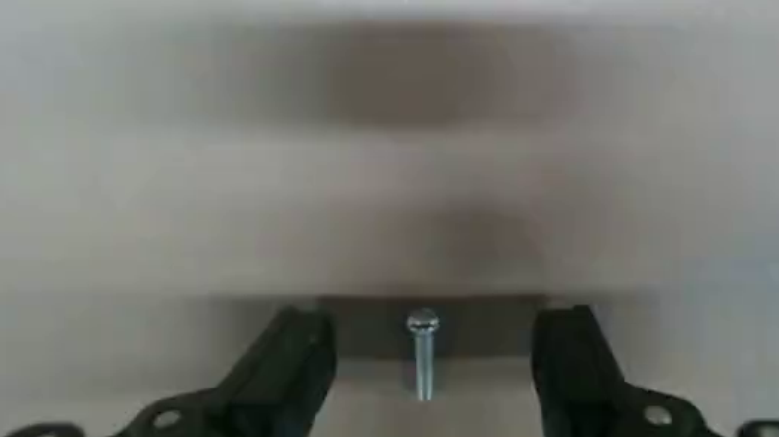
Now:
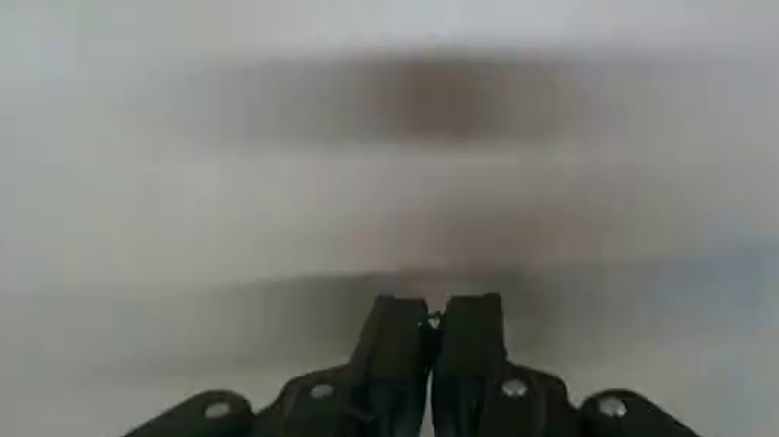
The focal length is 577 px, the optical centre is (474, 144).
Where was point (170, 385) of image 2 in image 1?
[113, 376]
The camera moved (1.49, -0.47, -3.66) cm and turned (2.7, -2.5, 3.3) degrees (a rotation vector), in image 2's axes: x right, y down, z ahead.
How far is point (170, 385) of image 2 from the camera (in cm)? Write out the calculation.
In image 1: (113, 376)
Lens distortion: small
Corrected for the turn = (113, 376) rotated by (-2.7, 2.5, -3.3) degrees = (155, 422)
Disparity in y = 422 - 385 = 37 px
Pixels from centre = 422 - 144 = 278 px
Depth = (focal length * move down - pixels from centre * move ahead) / disparity = (577 * (-0.47) - 278 * (-3.66)) / 37 = (-271.19 - (-1017.48)) / 37 = 746.29 / 37 = 20.2 cm
